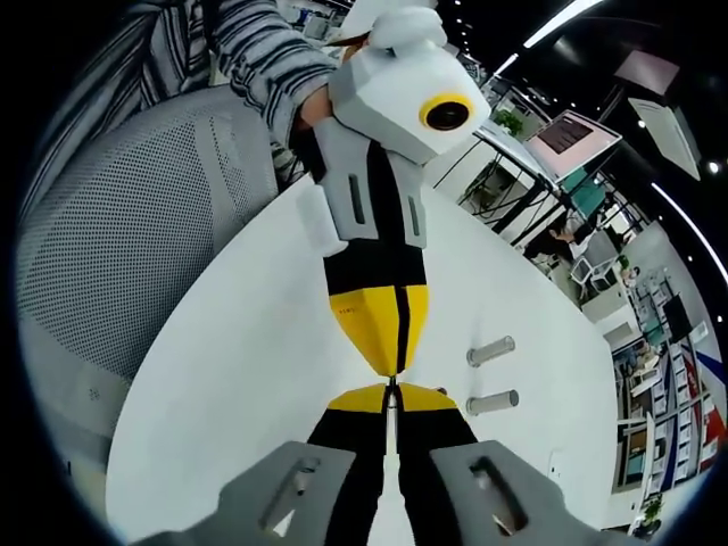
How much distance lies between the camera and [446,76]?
76 mm

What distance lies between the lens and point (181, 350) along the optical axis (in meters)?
0.153

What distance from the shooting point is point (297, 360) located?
0.662 feet

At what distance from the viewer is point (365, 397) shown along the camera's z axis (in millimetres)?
93

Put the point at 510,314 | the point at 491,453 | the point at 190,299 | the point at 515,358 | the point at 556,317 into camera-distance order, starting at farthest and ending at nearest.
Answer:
1. the point at 556,317
2. the point at 510,314
3. the point at 515,358
4. the point at 190,299
5. the point at 491,453

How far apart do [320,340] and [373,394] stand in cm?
13.5

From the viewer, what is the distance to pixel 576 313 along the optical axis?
538 mm

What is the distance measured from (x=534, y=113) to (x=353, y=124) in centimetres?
548.0

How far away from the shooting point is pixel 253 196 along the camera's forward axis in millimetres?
264

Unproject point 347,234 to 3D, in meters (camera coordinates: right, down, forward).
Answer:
(-0.013, -0.018, 0.099)

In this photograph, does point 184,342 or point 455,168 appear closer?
point 184,342

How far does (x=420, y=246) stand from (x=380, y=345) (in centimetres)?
6.4

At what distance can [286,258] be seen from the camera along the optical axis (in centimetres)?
25.1

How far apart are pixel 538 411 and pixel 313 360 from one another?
363mm

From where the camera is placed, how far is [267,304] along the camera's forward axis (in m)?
0.216

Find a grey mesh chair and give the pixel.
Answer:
(125, 261)

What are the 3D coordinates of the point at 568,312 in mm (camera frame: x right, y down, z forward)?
(520, 93, 508)

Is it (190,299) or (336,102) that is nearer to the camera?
(336,102)
